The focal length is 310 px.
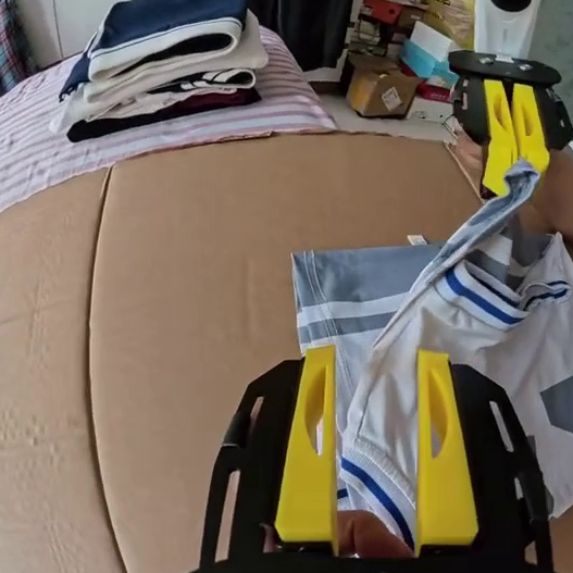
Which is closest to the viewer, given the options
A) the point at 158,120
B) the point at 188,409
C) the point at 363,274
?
the point at 188,409

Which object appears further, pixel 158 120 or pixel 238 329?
pixel 158 120

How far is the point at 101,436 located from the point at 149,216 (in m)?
0.301

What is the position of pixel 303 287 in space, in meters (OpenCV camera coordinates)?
(0.021, 0.001, 0.373)

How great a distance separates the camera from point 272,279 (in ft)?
1.274

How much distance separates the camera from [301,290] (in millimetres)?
371

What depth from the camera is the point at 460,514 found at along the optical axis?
0.048 metres

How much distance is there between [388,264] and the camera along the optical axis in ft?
1.283

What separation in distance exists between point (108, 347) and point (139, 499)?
6.89 inches

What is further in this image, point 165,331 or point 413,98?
point 413,98

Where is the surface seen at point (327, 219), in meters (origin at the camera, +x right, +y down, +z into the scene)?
(0.057, -0.098, 0.442)

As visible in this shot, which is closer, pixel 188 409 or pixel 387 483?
pixel 387 483

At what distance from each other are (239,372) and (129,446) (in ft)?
0.484

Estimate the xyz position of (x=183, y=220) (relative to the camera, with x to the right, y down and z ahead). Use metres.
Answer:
(-0.150, -0.097, 0.440)

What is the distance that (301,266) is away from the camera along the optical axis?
1.288 feet

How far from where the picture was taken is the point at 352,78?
6.837 feet

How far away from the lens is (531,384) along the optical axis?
0.295 meters

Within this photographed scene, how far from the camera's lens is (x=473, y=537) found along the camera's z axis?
4.2cm

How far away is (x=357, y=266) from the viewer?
391 millimetres

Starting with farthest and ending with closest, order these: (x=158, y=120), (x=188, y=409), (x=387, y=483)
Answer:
(x=158, y=120) → (x=188, y=409) → (x=387, y=483)

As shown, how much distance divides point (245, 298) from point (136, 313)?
0.138 meters

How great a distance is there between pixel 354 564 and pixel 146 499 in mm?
313

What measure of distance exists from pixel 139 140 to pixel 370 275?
533mm
